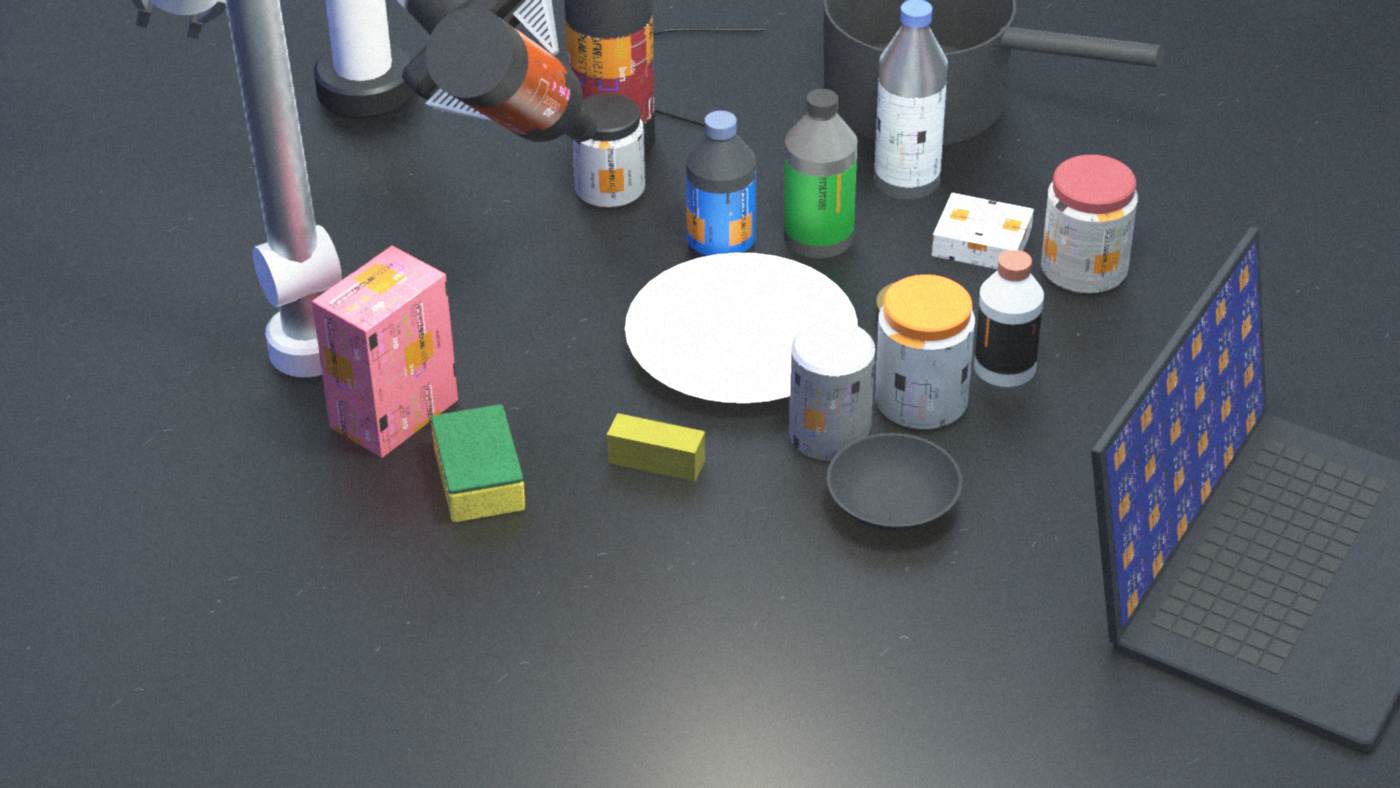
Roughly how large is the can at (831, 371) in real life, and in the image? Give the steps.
Real size ≈ 12.6 cm
Edges: (827, 460), (834, 321)
Apparent size = sqrt((834 - 827)^2 + (460 - 321)^2) = 139 px
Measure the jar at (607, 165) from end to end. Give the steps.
Real size ≈ 11.4 cm
Edges: (606, 93), (609, 207)
Apparent size = sqrt((609 - 606)^2 + (207 - 93)^2) = 114 px
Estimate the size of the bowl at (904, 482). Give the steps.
Real size ≈ 11.8 cm
Edges: (827, 482), (961, 482)
Apparent size = 961 - 827 = 134 px
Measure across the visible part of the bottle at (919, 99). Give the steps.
Real size ≈ 6.5 cm
Edges: (878, 97), (944, 101)
Apparent size = sqrt((944 - 878)^2 + (101 - 97)^2) = 66 px
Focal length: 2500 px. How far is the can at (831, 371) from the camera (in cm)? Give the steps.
Depth = focal length * real size / apparent size = 2500 * 12.6 / 139 = 226.6 cm
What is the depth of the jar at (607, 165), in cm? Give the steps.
Depth = focal length * real size / apparent size = 2500 * 11.4 / 114 = 250.0 cm
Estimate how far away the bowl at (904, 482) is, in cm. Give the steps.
Depth = focal length * real size / apparent size = 2500 * 11.8 / 134 = 220.1 cm
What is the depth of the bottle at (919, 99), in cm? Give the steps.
Depth = focal length * real size / apparent size = 2500 * 6.5 / 66 = 246.2 cm
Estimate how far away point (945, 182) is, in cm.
256.2
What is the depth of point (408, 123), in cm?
264.8
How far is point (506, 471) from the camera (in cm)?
218.8
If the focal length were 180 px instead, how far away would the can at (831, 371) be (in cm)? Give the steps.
Depth = focal length * real size / apparent size = 180 * 12.6 / 139 = 16.3 cm
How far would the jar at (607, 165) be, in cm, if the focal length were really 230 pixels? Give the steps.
Depth = focal length * real size / apparent size = 230 * 11.4 / 114 = 23.0 cm
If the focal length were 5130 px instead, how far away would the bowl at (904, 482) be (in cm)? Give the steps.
Depth = focal length * real size / apparent size = 5130 * 11.8 / 134 = 451.7 cm
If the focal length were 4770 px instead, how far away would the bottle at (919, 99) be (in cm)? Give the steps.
Depth = focal length * real size / apparent size = 4770 * 6.5 / 66 = 469.8 cm
